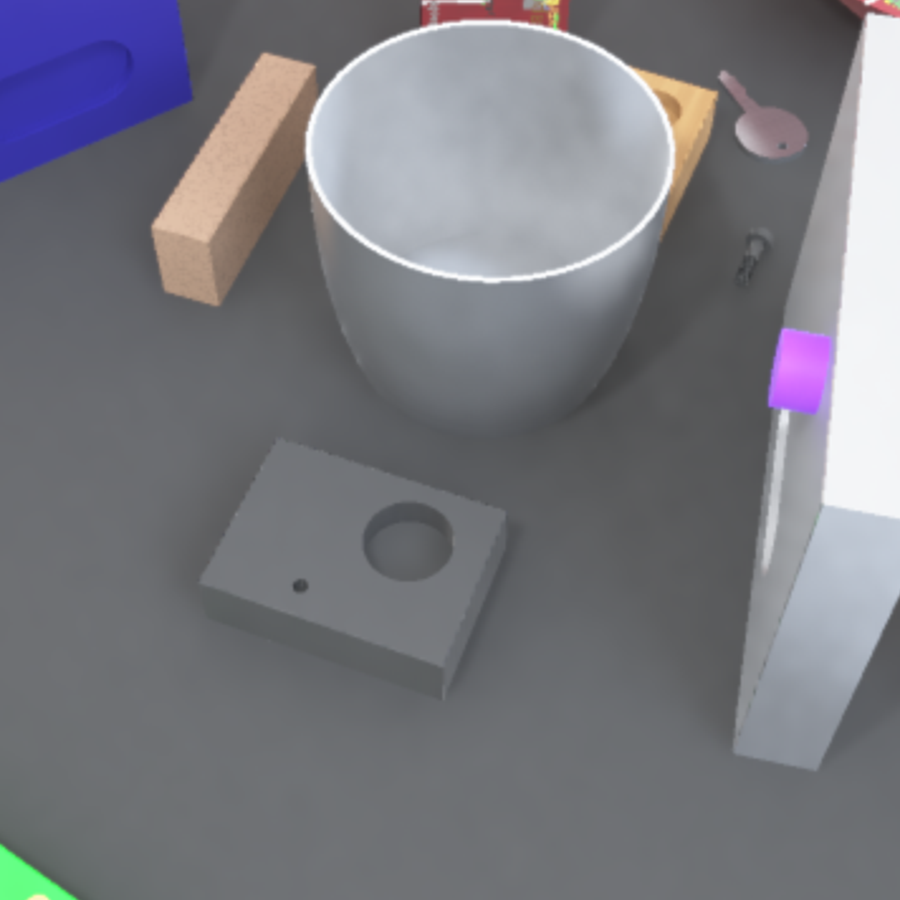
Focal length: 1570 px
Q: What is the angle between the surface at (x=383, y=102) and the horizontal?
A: Roughly 88 deg.
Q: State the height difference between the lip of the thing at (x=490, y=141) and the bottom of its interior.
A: Roughly 9.0 cm.
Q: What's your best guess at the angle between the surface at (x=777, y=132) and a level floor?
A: Roughly 1 deg.
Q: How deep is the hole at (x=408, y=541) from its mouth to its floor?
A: Roughly 1.1 cm.
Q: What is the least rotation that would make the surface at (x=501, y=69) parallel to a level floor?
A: Roughly 89 deg.
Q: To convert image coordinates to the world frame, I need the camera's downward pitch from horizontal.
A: Roughly 56 deg.
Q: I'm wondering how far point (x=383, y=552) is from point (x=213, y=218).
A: Roughly 13.2 cm.
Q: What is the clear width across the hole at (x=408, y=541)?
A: Roughly 2.8 cm.
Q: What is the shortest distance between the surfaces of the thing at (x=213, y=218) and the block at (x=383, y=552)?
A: Roughly 7.5 cm.
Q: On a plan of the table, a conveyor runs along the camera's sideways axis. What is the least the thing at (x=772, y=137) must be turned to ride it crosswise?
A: Roughly 44 deg.
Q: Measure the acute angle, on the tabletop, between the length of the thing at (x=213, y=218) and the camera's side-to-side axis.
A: Roughly 71 deg.
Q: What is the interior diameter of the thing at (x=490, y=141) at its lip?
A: Roughly 10.8 cm.
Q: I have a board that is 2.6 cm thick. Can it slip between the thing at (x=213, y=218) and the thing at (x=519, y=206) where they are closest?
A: Yes.
